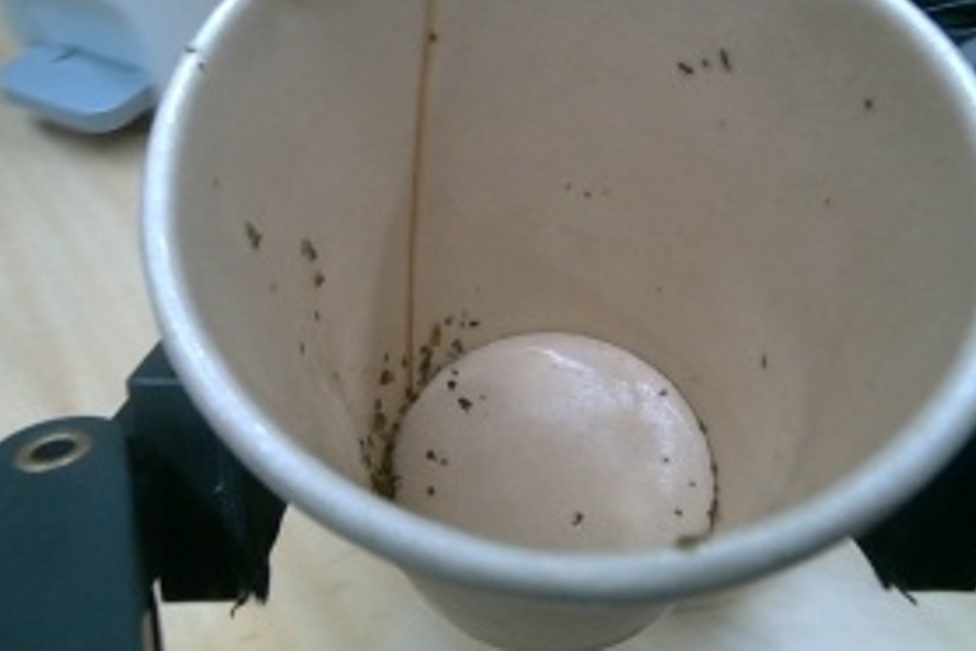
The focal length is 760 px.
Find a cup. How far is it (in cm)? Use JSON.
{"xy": [557, 110], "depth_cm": 11.7}
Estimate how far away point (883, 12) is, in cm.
7.6
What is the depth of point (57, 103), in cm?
33.8
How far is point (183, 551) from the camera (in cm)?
7.4
